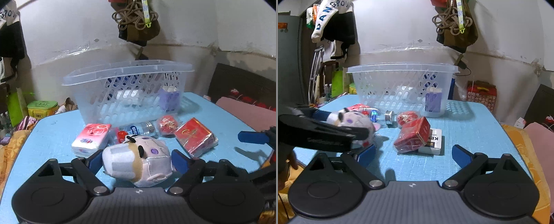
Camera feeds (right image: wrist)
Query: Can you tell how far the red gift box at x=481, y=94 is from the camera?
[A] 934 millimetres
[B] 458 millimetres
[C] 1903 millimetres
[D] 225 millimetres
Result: A
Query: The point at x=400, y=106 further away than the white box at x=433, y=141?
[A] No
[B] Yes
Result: B
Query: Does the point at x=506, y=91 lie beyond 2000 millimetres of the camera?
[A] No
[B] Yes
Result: A
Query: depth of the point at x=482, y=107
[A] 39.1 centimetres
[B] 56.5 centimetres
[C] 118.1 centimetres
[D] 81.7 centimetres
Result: A
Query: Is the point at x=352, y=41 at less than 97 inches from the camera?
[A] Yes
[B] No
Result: A
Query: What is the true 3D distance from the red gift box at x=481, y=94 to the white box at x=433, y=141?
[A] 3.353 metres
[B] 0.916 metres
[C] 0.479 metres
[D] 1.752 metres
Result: B
